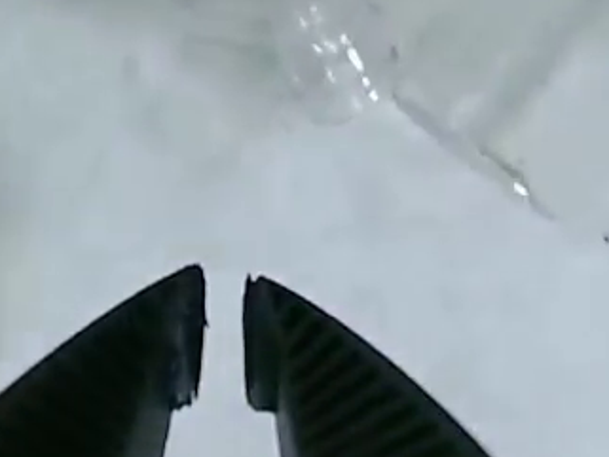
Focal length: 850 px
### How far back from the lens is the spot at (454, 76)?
192 mm.

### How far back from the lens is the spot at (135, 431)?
103 mm.

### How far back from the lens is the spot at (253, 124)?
192 mm.

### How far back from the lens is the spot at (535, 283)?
213 mm.

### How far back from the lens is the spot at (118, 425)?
103 mm.

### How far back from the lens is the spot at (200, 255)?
201 mm.

